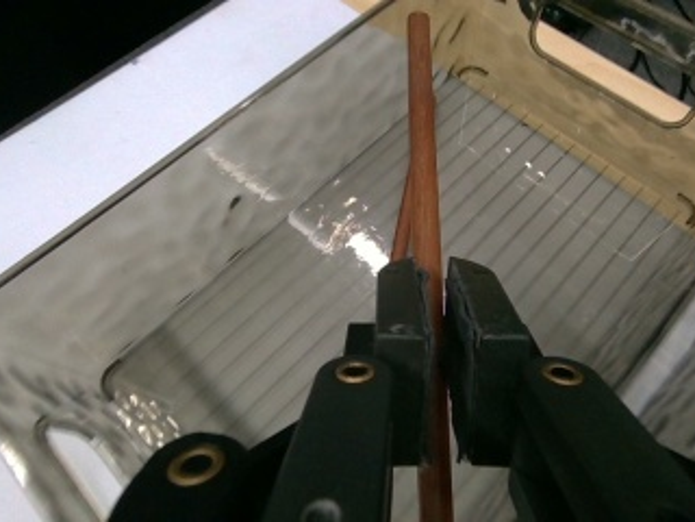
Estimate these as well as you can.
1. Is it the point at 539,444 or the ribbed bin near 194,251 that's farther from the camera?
the ribbed bin near 194,251
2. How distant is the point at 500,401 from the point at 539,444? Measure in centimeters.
1.2 centimeters
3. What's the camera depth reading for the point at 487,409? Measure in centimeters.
7.2 centimeters
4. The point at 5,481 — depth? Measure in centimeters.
20.0 centimeters
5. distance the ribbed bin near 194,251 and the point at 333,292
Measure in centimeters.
6.3 centimeters
